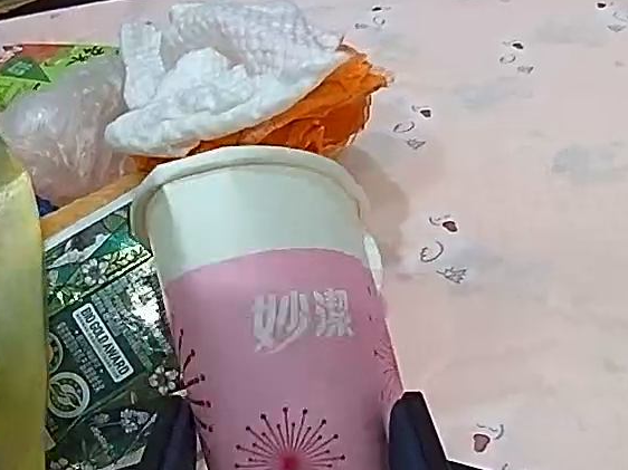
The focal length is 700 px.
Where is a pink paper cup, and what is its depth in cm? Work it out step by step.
Location: (268, 265)
Opposite edges: (195, 416), (394, 357)
Apparent size = √((394 − 195)² + (416 − 357)²) = 208 px
True size ≈ 3.7 cm
Depth = focal length × true size / apparent size = 700 × 3.7 / 208 = 12.5 cm
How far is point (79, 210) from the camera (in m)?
0.20
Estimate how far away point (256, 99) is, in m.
0.17
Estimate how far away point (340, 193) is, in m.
0.13
